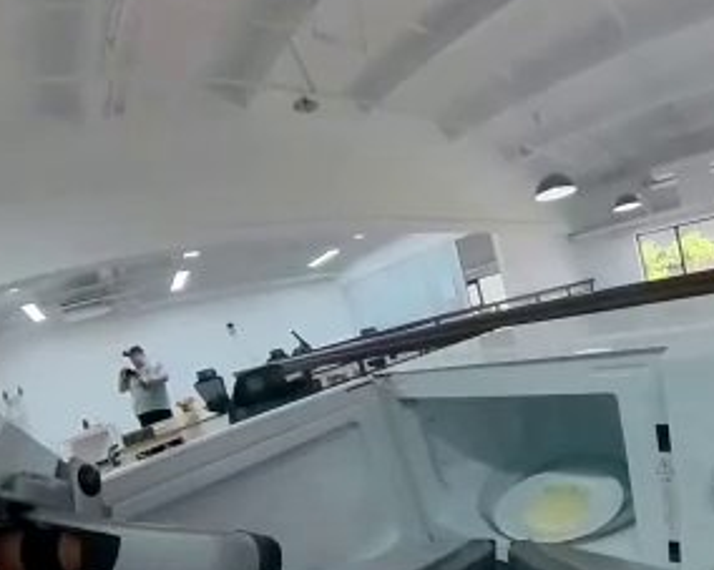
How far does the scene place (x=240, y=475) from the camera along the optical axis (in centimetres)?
37.0

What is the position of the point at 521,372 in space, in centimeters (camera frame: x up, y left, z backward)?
(-7.2, -13.3, -28.8)

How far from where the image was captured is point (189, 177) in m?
4.016

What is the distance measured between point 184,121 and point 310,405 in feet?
14.240

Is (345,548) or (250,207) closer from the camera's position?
(345,548)

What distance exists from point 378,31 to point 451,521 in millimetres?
4360

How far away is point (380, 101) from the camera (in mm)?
4661

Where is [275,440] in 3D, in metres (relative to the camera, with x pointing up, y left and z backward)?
(-0.157, 0.092, -0.391)

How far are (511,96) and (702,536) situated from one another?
5612 millimetres

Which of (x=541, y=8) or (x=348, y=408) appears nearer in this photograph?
(x=348, y=408)

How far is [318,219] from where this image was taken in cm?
463.7

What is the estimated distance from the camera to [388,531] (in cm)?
42.4

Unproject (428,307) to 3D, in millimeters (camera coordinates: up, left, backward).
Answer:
(-347, -1115, -6056)

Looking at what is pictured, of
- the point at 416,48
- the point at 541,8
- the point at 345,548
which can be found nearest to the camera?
the point at 345,548

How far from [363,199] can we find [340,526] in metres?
4.726

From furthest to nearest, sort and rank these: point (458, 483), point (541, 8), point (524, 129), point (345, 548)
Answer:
point (524, 129) > point (541, 8) > point (458, 483) > point (345, 548)

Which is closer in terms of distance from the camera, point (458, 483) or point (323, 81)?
point (458, 483)

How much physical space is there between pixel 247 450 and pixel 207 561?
0.774 ft

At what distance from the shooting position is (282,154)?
177.19 inches

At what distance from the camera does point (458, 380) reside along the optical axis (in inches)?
13.90

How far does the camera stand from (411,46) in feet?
12.951

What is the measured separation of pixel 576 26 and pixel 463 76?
145.5 cm

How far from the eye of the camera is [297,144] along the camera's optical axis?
459.6 cm
